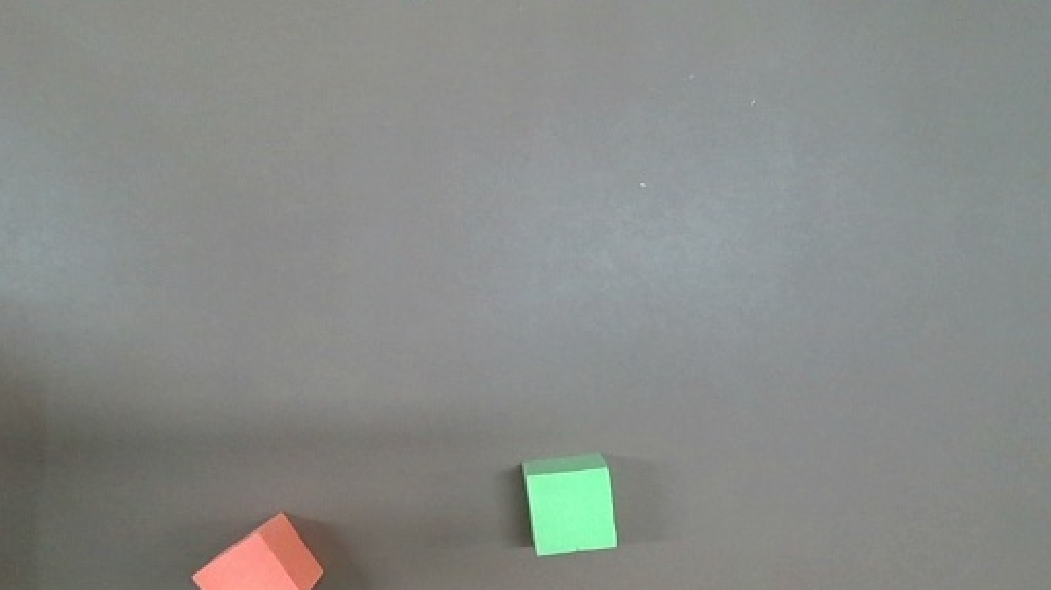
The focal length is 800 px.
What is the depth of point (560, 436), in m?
0.620
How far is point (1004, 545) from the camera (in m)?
0.626
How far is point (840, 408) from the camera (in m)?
0.615
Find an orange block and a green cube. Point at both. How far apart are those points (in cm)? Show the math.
Orange block: pixel (270, 572), depth ≈ 57.9 cm
Green cube: pixel (570, 502), depth ≈ 56.5 cm
Offset in the image plane ≈ 22.4 cm
Depth offset = 57.9 - 56.5 = 1.4 cm
Distance = sqrt(offset in the image plane^2 + depth offset^2) = sqrt(22.4^2 + 1.4^2) = 22.4 cm
